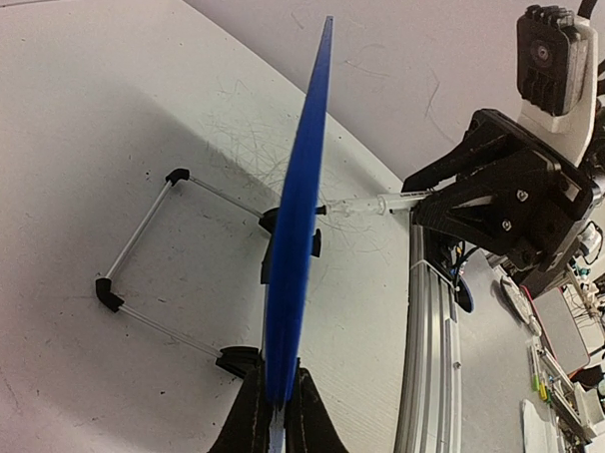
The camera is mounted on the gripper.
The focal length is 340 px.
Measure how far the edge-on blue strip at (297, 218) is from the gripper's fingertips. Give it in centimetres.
6.4cm.
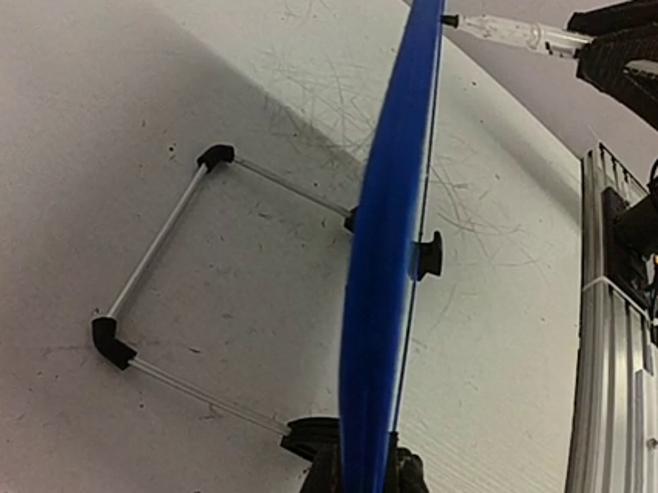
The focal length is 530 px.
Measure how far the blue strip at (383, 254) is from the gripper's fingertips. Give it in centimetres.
6.2cm.
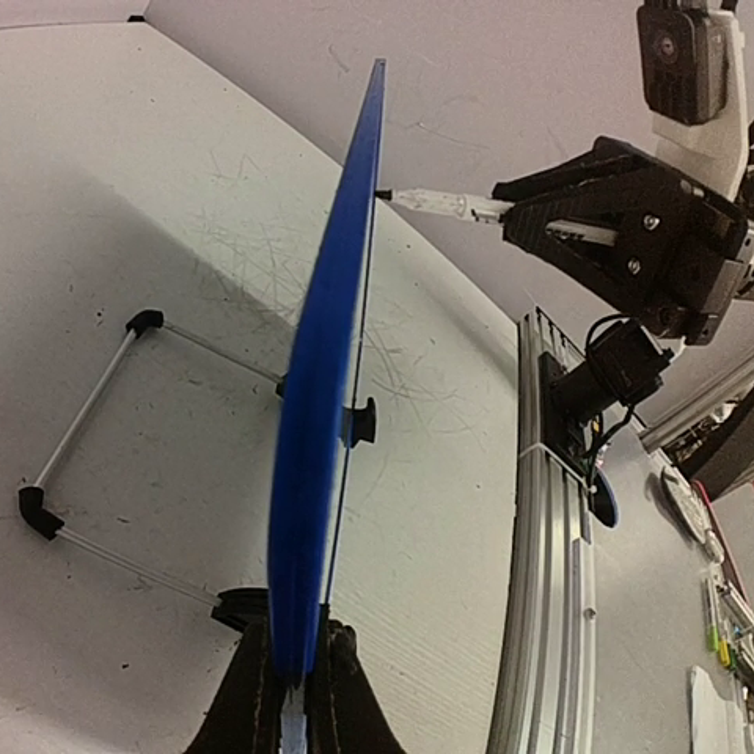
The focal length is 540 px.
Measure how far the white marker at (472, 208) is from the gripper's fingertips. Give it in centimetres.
16.3cm.
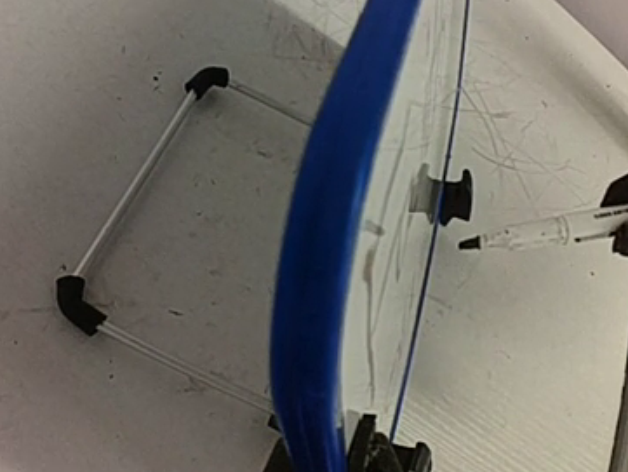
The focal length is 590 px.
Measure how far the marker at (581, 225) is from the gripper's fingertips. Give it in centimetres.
11.6cm.
